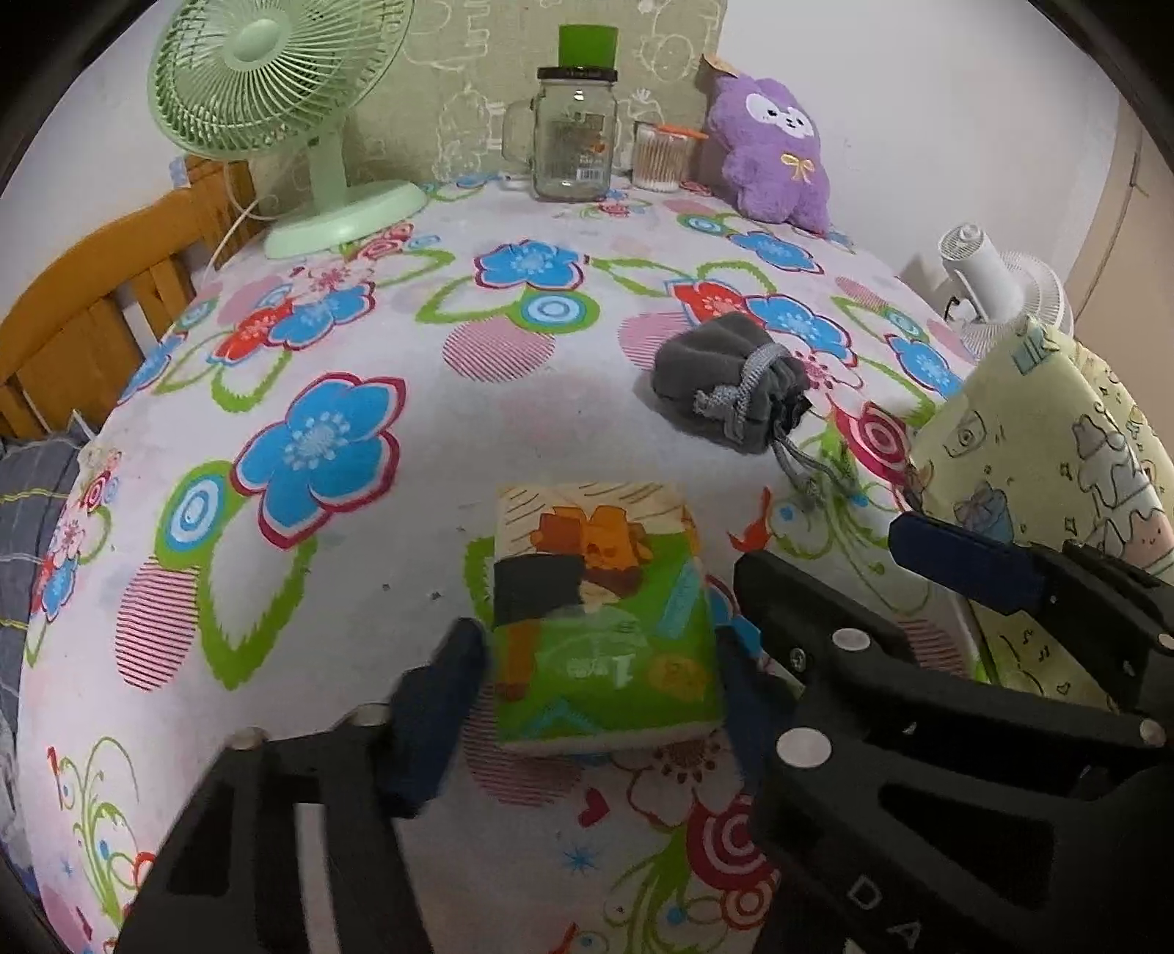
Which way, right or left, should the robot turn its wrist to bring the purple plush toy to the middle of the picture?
right
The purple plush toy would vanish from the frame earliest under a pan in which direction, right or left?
left
